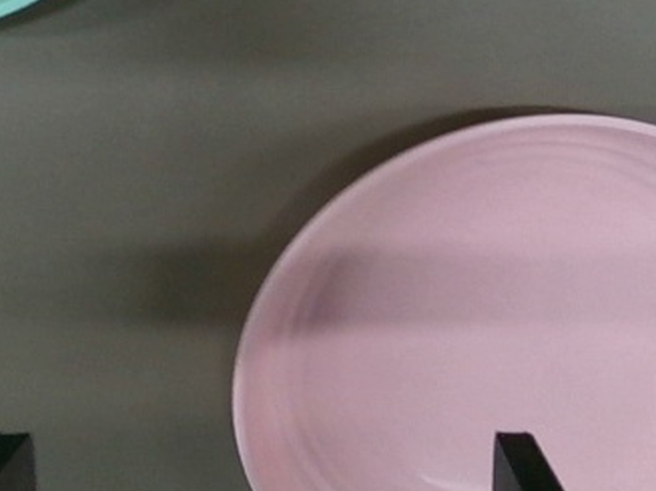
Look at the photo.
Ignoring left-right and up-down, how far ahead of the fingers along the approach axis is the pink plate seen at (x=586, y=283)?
10.3cm.
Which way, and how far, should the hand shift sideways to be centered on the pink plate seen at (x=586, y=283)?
Right: 10.3cm.
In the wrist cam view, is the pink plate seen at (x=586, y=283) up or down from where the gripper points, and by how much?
Up: 1.0cm.
